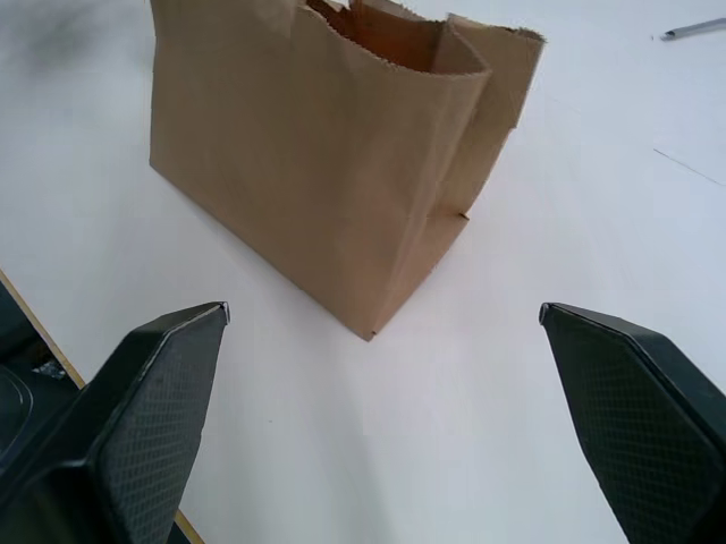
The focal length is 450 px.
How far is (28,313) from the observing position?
0.778ft

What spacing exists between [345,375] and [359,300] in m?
0.039

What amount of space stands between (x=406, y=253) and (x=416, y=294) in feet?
0.204

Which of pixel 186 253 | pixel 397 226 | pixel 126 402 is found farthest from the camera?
pixel 186 253

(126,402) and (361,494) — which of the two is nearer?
(126,402)

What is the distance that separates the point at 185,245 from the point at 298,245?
0.263 ft

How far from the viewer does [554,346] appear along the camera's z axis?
3.92 inches

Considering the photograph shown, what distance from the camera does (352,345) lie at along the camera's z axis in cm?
23.4

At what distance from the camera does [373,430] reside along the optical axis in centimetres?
21.1

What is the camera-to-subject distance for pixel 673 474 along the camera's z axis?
6.2 centimetres

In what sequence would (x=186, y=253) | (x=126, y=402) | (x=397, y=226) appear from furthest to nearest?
(x=186, y=253), (x=397, y=226), (x=126, y=402)

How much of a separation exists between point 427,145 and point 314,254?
8.6 cm

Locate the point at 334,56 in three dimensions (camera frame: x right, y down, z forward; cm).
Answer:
(-0.8, -7.8, 16.1)

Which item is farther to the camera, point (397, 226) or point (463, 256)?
point (463, 256)

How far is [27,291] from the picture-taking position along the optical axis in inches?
9.56

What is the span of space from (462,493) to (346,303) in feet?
0.335

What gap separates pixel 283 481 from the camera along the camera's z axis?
0.197 m

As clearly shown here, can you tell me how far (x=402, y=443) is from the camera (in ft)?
0.682

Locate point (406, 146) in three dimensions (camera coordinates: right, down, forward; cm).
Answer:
(1.8, -4.6, 16.3)

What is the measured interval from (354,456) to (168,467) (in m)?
0.148

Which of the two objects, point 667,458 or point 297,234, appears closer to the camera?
point 667,458

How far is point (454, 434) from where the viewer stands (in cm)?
20.9

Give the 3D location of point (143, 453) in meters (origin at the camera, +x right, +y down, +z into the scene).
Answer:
(-0.029, 0.025, 0.061)
